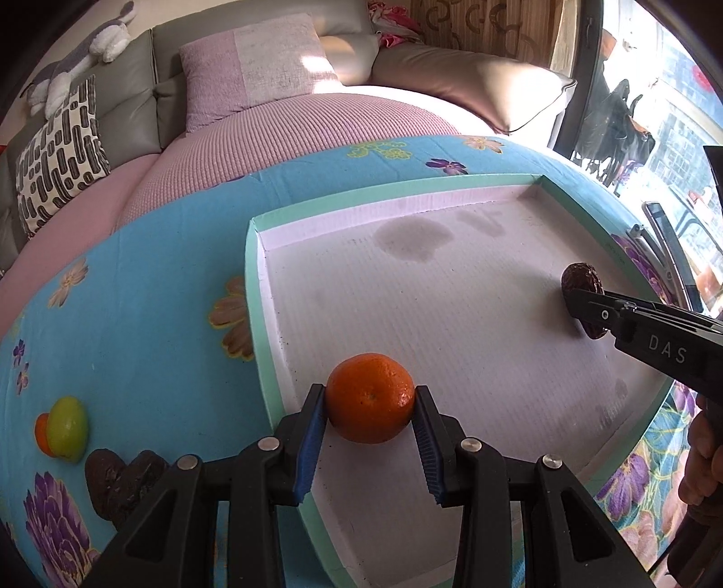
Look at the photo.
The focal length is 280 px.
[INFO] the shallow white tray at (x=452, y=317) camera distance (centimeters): 16.2
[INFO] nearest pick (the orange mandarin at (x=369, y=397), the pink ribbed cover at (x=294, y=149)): orange mandarin
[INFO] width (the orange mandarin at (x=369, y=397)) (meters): 0.036
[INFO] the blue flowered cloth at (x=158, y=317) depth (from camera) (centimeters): 16.8
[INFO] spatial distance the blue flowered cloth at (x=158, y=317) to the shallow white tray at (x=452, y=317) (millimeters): 210
